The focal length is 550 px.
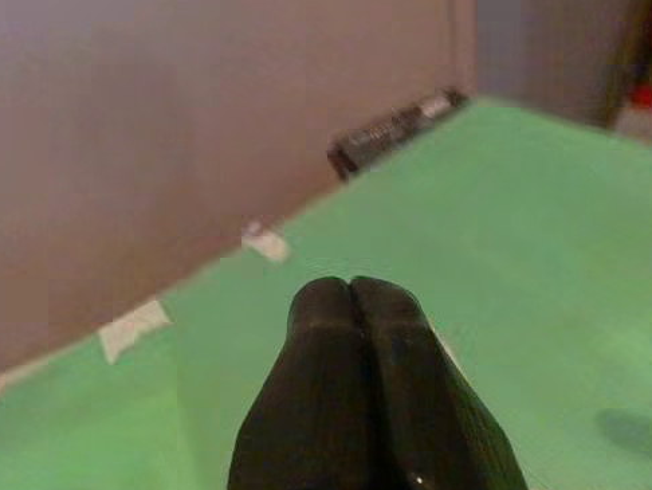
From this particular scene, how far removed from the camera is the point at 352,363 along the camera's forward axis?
0.069m

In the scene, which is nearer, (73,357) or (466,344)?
(466,344)

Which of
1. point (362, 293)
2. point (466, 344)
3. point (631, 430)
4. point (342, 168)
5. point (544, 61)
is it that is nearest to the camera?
point (362, 293)

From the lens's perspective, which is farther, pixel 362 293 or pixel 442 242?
pixel 442 242

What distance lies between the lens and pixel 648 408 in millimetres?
252

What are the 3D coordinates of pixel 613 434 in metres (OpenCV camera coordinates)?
(0.130, 0.086, 0.248)

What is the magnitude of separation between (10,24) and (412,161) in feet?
1.530

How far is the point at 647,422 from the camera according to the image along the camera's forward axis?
24.7cm

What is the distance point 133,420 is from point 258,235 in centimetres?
16.7

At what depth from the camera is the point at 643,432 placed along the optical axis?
0.804 feet

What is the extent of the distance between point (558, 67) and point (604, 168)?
645 mm

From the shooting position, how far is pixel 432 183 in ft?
1.347

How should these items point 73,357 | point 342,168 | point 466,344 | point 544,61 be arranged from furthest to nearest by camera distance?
point 544,61 > point 342,168 > point 73,357 > point 466,344

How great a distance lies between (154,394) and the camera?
32.9 centimetres

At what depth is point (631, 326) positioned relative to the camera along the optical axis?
0.936 feet

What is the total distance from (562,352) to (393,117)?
1.035ft

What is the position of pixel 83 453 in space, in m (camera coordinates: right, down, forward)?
(-0.139, 0.119, 0.304)

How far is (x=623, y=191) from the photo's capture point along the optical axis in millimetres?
358

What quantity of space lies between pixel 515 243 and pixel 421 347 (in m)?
0.297

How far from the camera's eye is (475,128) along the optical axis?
1.461ft

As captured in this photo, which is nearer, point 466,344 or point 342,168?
point 466,344

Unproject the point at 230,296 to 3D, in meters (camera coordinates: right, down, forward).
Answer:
(-0.068, 0.036, 0.379)

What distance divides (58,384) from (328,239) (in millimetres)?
207
